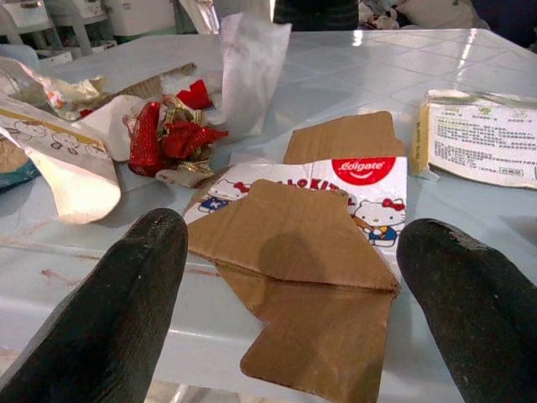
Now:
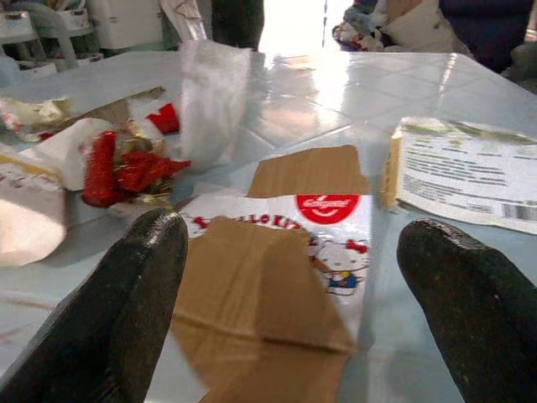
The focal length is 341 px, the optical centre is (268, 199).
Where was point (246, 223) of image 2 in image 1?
[285, 186]
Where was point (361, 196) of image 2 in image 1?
[396, 158]
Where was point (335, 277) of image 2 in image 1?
[374, 231]
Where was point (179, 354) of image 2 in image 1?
[234, 298]
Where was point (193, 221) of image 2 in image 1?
[234, 186]
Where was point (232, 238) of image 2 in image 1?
[274, 198]
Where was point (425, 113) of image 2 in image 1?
[450, 87]
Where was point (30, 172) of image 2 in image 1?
[82, 142]
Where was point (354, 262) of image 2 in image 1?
[392, 218]
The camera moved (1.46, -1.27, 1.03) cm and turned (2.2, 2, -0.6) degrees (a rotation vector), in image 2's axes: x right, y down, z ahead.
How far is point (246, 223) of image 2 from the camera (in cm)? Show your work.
Same point in image 1: (285, 186)
Lens distortion: small
Without the rotation = (285, 186) rotated by (-2.2, -2, 0.6) degrees = (273, 199)
Shift in x = 273 - 246 = 27 px
Pixels from centre = 273 - 268 = 5 px
Depth = (focal length * move right - pixels from centre * move ahead) / shift = (341 * 1.46 - 5 * 1.03) / 27 = (497.86 - 5.15) / 27 = 492.71 / 27 = 18.2 cm
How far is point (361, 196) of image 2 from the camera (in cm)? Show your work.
Same point in image 1: (396, 158)
Lens distortion: small
Without the rotation = (396, 158) rotated by (-2.2, -2, 0.6) degrees = (382, 173)
Shift in y = 173 - 196 = -23 px
Pixels from centre = 173 - 199 = -26 px
Depth = (focal length * move down - pixels from centre * move ahead) / shift = (341 * (-1.27) - (-26) * 1.03) / (-23) = (-433.07 - (-26.78)) / (-23) = -406.29 / (-23) = 17.7 cm
